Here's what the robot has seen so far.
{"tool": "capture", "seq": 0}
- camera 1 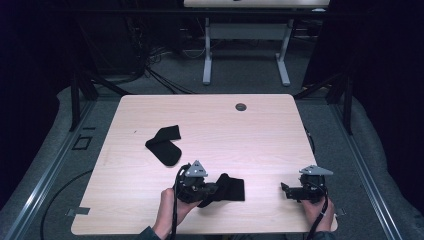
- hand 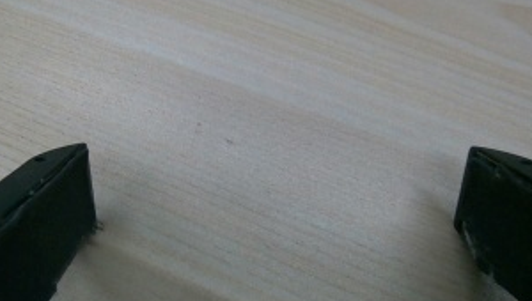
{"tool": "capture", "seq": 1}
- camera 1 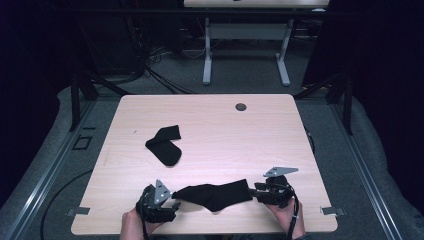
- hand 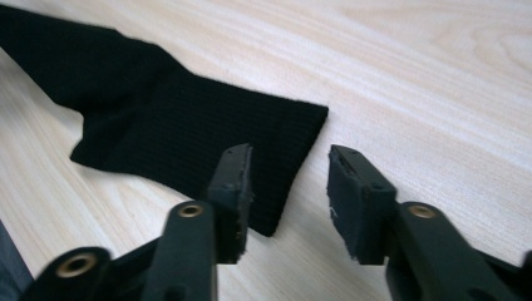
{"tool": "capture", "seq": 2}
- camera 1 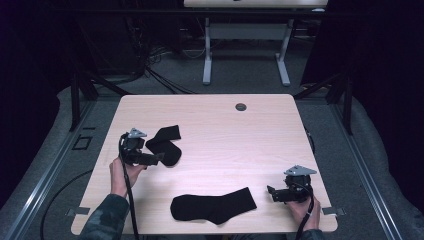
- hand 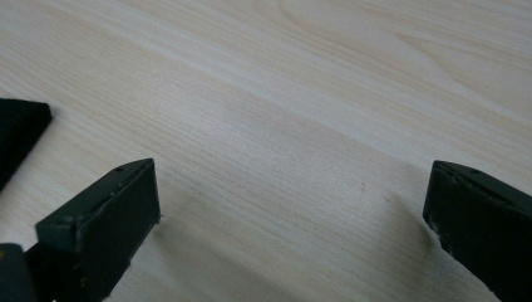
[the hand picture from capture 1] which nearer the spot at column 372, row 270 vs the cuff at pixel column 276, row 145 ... spot at column 372, row 270
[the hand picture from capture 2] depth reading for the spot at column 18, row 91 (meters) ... 0.129
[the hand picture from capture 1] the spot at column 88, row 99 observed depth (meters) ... 0.185
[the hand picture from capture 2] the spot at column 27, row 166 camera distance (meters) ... 0.112
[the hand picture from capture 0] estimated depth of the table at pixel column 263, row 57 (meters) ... 0.127
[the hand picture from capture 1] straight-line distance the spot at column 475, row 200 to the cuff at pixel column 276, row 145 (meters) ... 0.095
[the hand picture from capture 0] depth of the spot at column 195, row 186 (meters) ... 0.106
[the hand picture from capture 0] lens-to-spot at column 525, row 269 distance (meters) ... 0.076
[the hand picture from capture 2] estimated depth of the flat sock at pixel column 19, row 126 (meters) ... 0.112
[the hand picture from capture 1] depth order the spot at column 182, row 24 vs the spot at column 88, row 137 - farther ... spot at column 182, row 24
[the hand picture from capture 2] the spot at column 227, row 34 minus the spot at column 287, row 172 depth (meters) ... 0.034
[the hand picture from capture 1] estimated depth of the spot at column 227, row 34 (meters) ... 0.197
